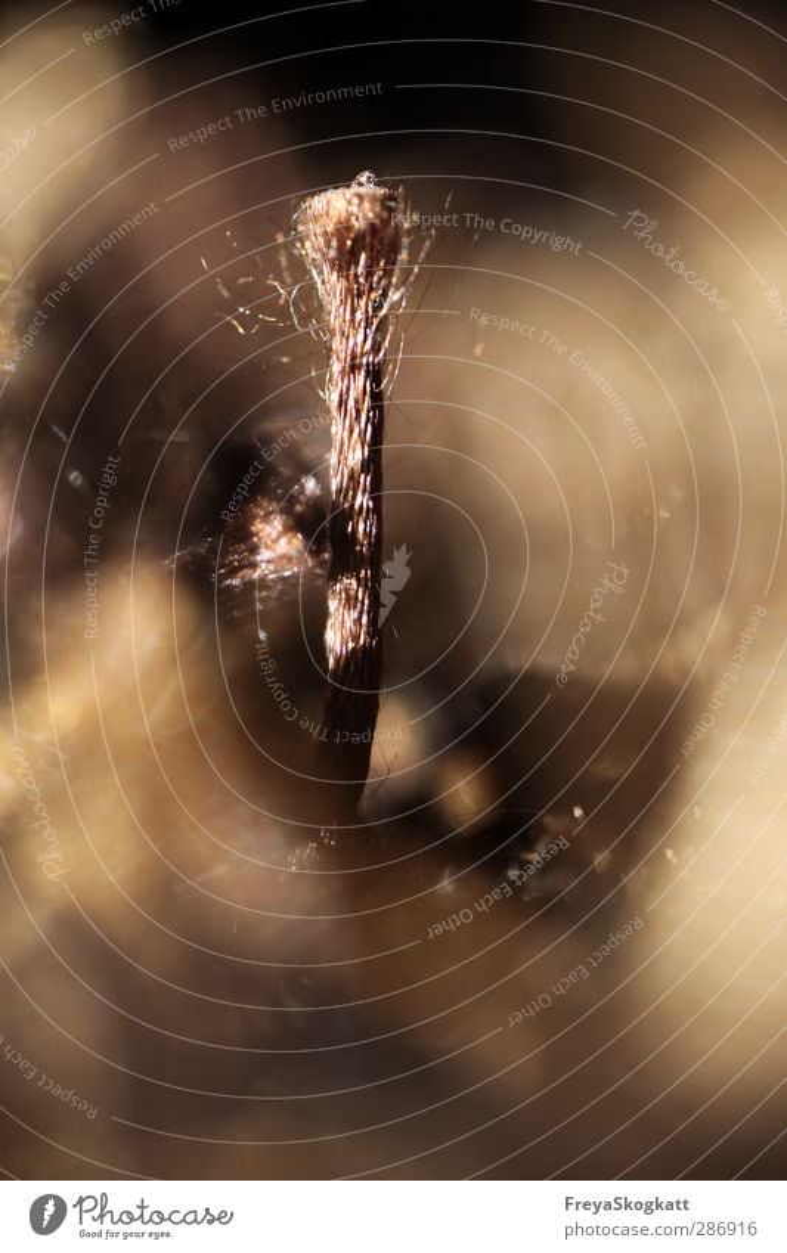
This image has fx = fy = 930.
What's the spatial distance between the surface at (213, 1035) and the surface at (730, 1064) (centimeters)? A rough figure will do.
1
What's the camera depth reading for the brown thread (centimeters)? A rough figure will do.
2
Please report the distance between the lens and the surface at (213, 1035). Report lengths in centimeters. A rough figure will do.
2
What is the distance between the camera and the surface at (730, 1064) (centimeters)? A rough figure will do.
2
For this image, is the surface at (98, 464) less than 4.7 centimeters away from the camera? True or false?
true
How far off is the surface at (713, 446) from whoever took this picture (centimeters)? A rough figure will do.
2
